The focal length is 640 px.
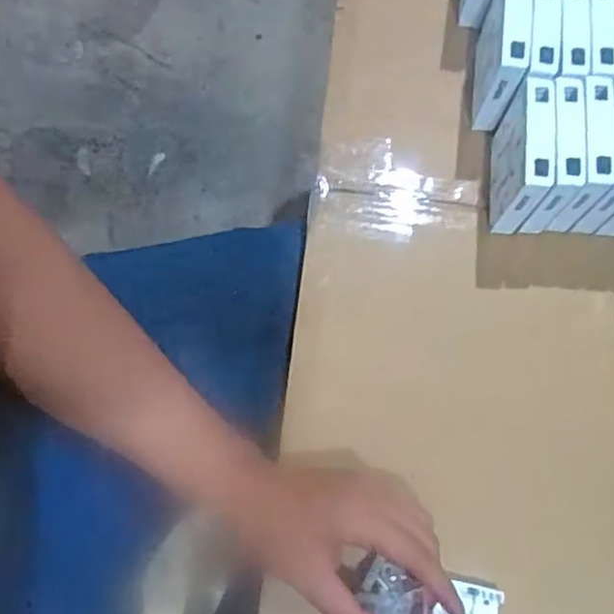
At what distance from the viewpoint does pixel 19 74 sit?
1.442 metres

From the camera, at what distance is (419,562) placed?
1.246 ft

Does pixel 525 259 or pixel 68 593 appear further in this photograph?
pixel 525 259

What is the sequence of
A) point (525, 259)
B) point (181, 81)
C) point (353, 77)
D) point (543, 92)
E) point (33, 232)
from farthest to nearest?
point (181, 81), point (353, 77), point (525, 259), point (543, 92), point (33, 232)

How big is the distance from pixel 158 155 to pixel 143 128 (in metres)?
0.091

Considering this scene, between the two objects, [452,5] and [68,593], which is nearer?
[68,593]

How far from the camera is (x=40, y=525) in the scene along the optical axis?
42.1cm

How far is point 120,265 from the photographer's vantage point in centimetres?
50.9

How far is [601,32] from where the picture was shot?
47.8 centimetres

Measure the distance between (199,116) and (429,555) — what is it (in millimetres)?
1233

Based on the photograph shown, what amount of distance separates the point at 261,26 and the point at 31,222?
122.6 cm

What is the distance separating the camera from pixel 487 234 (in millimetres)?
523

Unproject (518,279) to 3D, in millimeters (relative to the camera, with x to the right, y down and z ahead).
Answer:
(171, -22, 510)

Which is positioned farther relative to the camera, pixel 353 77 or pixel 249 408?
pixel 353 77

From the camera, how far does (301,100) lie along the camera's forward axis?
4.636ft

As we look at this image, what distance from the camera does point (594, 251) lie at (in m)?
0.519

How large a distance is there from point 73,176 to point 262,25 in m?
0.540

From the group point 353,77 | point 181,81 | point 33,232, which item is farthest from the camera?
point 181,81

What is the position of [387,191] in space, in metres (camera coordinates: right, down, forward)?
(0.068, -0.097, 0.539)

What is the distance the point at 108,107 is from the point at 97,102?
0.093ft

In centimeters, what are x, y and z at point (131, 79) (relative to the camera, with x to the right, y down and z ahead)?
(-38.4, -49.6, 143.2)

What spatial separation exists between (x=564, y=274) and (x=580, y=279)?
0.013 meters

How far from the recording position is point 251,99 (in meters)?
1.437
